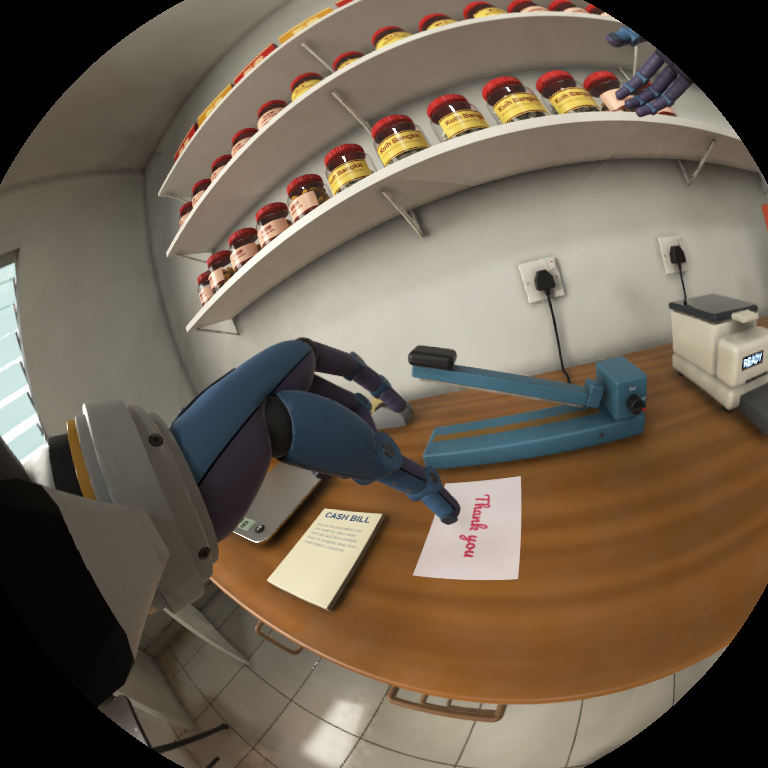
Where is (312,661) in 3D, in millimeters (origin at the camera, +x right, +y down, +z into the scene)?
(-269, 1043, 551)

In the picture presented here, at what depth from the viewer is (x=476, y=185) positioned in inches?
16.57

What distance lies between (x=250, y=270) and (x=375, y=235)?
0.303 m

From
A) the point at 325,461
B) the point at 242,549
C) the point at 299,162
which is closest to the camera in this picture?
the point at 325,461

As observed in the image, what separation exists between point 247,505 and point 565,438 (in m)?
0.333

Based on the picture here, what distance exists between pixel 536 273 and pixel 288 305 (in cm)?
66.6

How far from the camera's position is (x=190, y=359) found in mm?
1106

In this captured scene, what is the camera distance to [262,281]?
0.616 metres

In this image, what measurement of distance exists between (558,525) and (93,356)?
1.673 meters

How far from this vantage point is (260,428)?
0.074 m

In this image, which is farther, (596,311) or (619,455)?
(596,311)

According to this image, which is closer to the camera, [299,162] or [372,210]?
[372,210]

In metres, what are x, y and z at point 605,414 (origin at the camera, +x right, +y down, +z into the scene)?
(0.288, 0.040, 0.252)

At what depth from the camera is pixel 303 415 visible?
85 millimetres

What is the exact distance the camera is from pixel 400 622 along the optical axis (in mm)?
157

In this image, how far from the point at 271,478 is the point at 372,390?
39.3 centimetres

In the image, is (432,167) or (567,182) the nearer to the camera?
(432,167)

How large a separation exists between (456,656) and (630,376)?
32.9cm

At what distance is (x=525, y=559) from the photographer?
172 millimetres

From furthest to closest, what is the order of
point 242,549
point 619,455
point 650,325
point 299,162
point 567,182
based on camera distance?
point 299,162 → point 650,325 → point 567,182 → point 242,549 → point 619,455

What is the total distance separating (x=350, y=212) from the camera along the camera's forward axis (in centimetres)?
41.7

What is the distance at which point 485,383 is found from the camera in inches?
12.16

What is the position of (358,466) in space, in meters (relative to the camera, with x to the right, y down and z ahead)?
(-0.010, 0.034, 0.103)
